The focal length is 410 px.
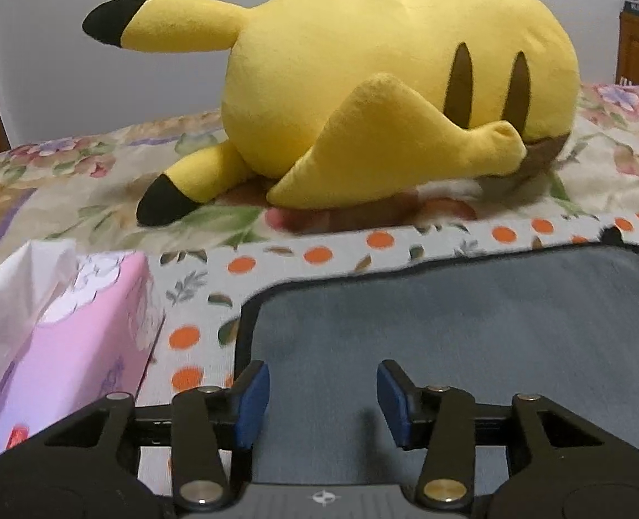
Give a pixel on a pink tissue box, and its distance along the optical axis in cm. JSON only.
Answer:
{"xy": [46, 335], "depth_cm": 16.8}

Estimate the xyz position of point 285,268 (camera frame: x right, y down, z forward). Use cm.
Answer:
(-2.5, 0.7, 29.7)

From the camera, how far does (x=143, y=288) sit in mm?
227

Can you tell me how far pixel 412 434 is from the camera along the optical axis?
0.322 feet

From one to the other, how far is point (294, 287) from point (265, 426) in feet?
0.341

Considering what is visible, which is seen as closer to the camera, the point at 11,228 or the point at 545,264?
the point at 545,264

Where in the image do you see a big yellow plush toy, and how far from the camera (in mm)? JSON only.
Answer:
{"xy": [378, 97], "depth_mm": 266}

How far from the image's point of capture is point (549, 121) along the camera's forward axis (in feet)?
1.164

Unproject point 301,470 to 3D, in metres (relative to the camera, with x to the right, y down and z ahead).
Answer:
(-0.008, 0.086, 0.153)

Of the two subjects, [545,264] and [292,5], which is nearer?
[545,264]

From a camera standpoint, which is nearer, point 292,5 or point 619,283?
point 619,283

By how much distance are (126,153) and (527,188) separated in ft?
1.855

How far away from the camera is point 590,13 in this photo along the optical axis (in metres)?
1.177

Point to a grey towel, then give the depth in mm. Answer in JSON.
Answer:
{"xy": [477, 329], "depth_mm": 217}

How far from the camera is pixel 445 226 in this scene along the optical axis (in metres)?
0.324

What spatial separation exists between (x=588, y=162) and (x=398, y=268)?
381 millimetres

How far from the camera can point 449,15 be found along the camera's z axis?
1.125 ft

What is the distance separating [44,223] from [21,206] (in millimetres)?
76

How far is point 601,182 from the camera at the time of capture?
40.9cm

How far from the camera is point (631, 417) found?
0.474 feet
